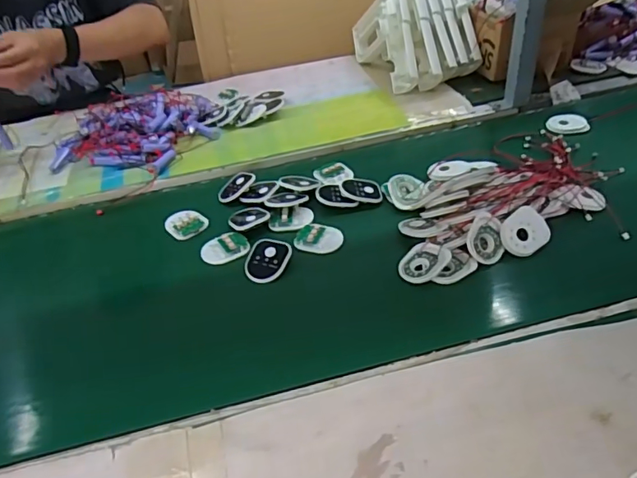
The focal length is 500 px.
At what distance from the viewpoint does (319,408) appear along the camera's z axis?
0.433 meters

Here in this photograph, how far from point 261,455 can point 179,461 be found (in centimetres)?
6.8

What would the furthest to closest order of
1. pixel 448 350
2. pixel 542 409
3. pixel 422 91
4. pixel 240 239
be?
pixel 422 91 → pixel 240 239 → pixel 448 350 → pixel 542 409

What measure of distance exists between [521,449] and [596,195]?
366mm

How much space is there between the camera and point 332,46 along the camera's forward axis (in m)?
1.184

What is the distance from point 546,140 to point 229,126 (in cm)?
50.1

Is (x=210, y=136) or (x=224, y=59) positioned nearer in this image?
(x=210, y=136)

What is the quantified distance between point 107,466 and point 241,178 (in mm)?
421

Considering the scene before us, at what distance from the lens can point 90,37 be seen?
0.950m

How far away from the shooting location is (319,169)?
74.2 centimetres

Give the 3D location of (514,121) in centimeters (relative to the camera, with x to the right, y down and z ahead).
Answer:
(33.6, -20.1, 86.0)

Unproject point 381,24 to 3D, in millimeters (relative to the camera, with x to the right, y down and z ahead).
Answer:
(116, -394, 923)

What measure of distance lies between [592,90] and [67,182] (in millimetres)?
852

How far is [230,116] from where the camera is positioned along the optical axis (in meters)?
0.854

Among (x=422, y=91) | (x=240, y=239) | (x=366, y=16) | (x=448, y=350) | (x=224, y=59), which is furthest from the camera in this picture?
(x=224, y=59)

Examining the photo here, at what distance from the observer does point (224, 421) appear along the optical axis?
0.431 m

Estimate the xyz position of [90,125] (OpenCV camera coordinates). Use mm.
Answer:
(-386, -192, 851)

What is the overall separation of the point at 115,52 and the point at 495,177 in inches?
30.49

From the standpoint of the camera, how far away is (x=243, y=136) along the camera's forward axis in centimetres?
81.9

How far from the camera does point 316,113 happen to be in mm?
832

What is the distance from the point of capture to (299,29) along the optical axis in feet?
3.794

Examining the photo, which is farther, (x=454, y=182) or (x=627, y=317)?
(x=454, y=182)
